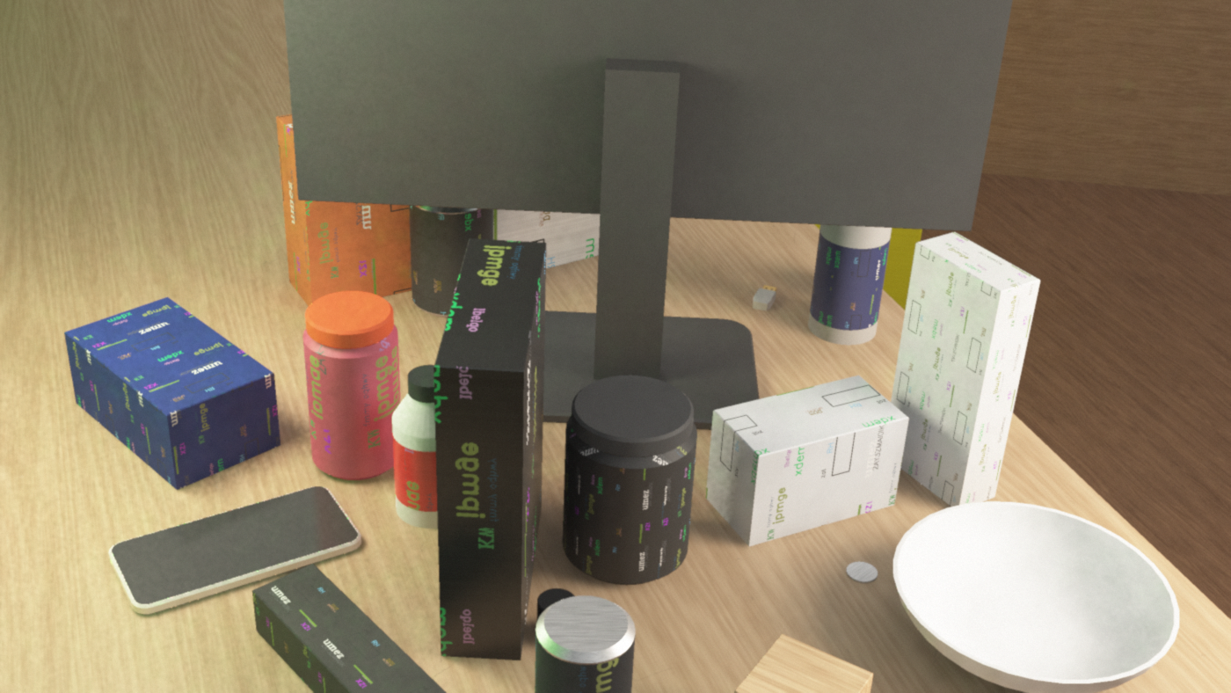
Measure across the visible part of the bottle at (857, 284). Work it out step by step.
Physical size ≈ 6.0 cm
Opposite edges: (813, 279), (882, 288)
Size in pixels = sqrt((882 - 813)^2 + (288 - 279)^2) = 70 px
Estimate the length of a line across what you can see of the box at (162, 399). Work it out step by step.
Physical size ≈ 11.0 cm
Opposite edges: (124, 444), (219, 334)
Size in pixels = sqrt((219 - 124)^2 + (444 - 334)^2) = 145 px
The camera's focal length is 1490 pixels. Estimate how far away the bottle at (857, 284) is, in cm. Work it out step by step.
Depth = focal length * physical size / size in pixels = 1490 * 6.0 / 70 = 127.7 cm
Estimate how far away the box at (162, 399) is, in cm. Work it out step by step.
Depth = focal length * physical size / size in pixels = 1490 * 11.0 / 145 = 113.0 cm
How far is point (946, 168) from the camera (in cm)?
116.6
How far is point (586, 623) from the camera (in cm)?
79.3
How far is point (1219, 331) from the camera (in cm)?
300.7
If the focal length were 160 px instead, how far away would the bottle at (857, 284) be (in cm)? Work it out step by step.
Depth = focal length * physical size / size in pixels = 160 * 6.0 / 70 = 13.7 cm
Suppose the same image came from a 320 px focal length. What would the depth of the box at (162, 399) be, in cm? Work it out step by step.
Depth = focal length * physical size / size in pixels = 320 * 11.0 / 145 = 24.3 cm
